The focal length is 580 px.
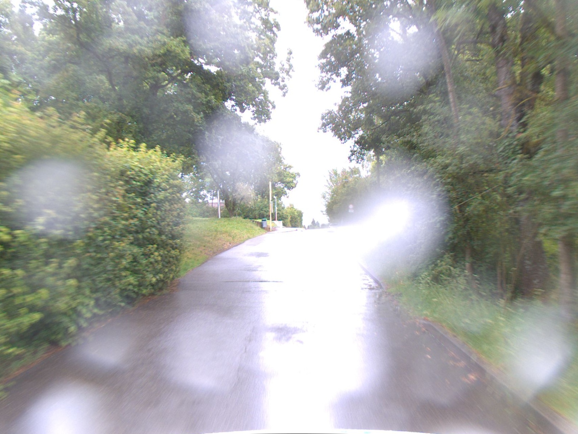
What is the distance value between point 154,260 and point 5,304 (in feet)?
18.5

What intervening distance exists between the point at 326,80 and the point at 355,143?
256 cm

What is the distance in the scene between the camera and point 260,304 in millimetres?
9862

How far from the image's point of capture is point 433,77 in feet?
45.0

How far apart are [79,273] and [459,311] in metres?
4.92

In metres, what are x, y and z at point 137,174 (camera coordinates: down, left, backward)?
(-0.65, 2.45, -9.46)

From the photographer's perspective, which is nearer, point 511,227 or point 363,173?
point 511,227

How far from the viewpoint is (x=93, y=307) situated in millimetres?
7304

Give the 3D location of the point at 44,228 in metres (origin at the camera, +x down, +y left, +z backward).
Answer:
(0.10, 2.25, -5.40)

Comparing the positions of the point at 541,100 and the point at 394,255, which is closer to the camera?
the point at 541,100

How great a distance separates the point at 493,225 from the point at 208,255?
1219cm

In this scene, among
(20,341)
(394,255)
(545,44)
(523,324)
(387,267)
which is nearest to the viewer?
(20,341)

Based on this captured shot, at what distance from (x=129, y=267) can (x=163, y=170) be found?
308 cm

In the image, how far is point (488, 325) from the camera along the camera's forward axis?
6.44m

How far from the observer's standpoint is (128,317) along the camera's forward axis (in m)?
8.54

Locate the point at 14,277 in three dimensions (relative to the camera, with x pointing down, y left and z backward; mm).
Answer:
(514, 2443, -5230)

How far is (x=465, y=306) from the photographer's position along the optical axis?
298 inches

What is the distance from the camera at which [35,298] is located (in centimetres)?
520

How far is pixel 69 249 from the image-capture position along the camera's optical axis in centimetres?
663

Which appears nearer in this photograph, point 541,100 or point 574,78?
point 574,78

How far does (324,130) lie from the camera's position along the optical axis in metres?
18.0

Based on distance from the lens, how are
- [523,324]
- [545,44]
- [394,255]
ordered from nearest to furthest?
[523,324] < [545,44] < [394,255]

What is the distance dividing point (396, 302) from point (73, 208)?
5.87 meters
